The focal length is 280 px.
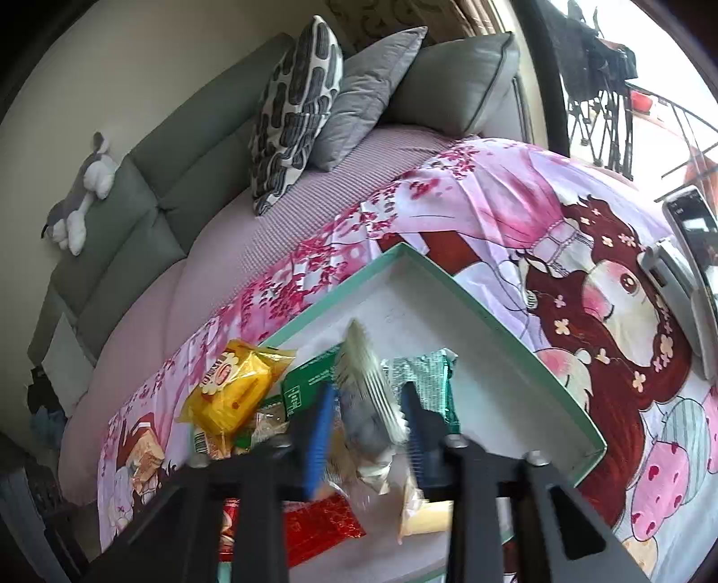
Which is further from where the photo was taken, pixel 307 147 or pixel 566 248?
pixel 307 147

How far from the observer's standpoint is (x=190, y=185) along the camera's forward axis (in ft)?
2.440

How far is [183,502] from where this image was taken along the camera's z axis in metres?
0.048

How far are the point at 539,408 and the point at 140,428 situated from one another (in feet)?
1.617

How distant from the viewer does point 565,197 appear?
22.0 cm

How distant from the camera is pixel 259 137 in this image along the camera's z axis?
441 millimetres

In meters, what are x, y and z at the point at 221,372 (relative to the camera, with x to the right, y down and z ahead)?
(-0.114, 0.045, 0.196)

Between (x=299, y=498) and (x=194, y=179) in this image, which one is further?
(x=194, y=179)

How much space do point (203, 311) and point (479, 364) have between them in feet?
1.462

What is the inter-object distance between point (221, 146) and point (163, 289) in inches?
20.40

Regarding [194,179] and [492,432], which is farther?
[194,179]

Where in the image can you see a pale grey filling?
(367, 403)

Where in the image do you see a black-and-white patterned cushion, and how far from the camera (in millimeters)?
[291,106], 372 millimeters

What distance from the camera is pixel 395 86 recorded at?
0.427 m

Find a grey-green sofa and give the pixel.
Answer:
(134, 189)

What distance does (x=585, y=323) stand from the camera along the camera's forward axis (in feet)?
0.504

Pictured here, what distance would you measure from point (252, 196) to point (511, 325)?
55.3cm

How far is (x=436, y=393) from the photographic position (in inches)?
6.22

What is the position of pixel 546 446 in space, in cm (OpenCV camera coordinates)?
(11.2, 7.9, 12.8)

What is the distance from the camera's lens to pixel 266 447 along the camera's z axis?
74 mm

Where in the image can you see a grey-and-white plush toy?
(84, 196)
